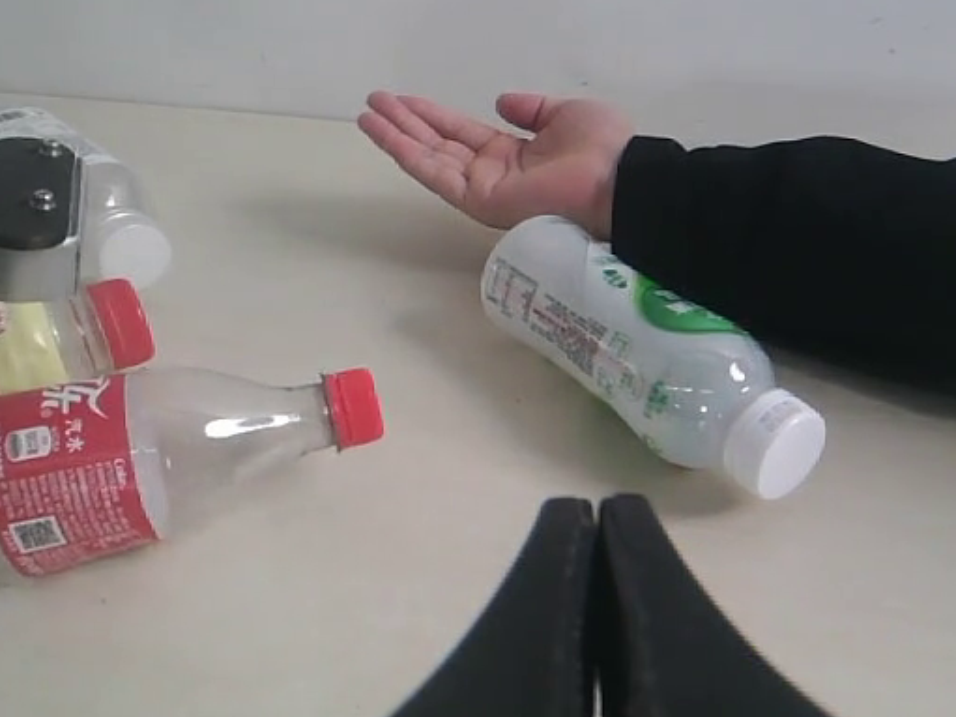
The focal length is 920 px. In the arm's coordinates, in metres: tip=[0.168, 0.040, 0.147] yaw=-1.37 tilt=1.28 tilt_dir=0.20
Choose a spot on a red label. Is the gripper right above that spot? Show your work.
Red label: pixel (66, 504)
Spot straight below the gripper: below the picture
Error right in the picture: about -0.173 m
Error up in the picture: about 0.139 m
Picture right, in the arm's axes = (cos(yaw), sin(yaw)) = (cos(-1.37), sin(-1.37)) = (0.199, -0.980)
Picture up, in the arm's axes = (-sin(yaw), cos(yaw)) = (0.980, 0.199)
Move = error right * picture right + error up * picture up = -0.173 * (0.199, -0.980) + 0.139 * (0.980, 0.199) = (0.102, 0.197) m
New position = tip + move = (0.168, 0.040) + (0.102, 0.197) = (0.270, 0.237) m
Length of the move = sqrt(0.102^2 + 0.197^2) = 0.222 m
Lined up (within 0.02 m)? 0.222 >= 0.02, so no
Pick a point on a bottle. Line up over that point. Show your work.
Bottle: pixel (685, 377)
Spot straight below the gripper: below the picture
Error right in the picture: about 0.043 m
Error up in the picture: about 0.192 m
Picture right, in the arm's axes = (cos(yaw), sin(yaw)) = (cos(-1.37), sin(-1.37)) = (0.199, -0.980)
Picture up, in the arm's axes = (-sin(yaw), cos(yaw)) = (0.980, 0.199)
Move = error right * picture right + error up * picture up = 0.043 * (0.199, -0.980) + 0.192 * (0.980, 0.199) = (0.197, -0.004) m
New position = tip + move = (0.168, 0.040) + (0.197, -0.004) = (0.365, 0.036) m
Length of the move = sqrt(0.197^2 + (-0.004)^2) = 0.197 m
Lined up before the move (within 0.02 m)? 0.197 >= 0.02, so no
